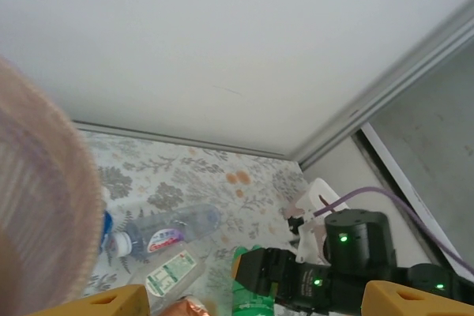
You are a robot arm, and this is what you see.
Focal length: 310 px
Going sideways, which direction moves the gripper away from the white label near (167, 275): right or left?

right

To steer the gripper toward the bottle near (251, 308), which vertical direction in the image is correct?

down

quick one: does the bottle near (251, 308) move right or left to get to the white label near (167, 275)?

left

